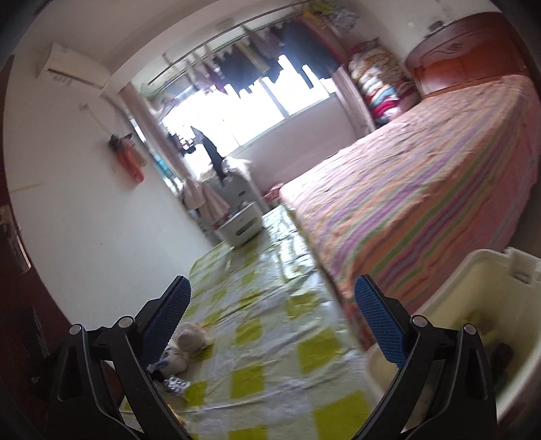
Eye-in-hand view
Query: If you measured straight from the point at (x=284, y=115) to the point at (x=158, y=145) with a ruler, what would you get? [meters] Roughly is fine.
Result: Around 1.7 m.
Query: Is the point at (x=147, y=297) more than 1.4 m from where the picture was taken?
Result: No.
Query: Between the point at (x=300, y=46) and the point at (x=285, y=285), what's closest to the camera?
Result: The point at (x=285, y=285).
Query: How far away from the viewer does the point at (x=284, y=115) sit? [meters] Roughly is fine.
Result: Around 2.6 m.
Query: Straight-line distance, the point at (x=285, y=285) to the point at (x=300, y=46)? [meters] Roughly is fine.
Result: Around 2.6 m.
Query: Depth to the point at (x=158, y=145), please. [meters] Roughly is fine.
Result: Around 1.7 m.
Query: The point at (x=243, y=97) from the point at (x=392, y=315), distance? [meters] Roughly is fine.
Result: Around 2.8 m.
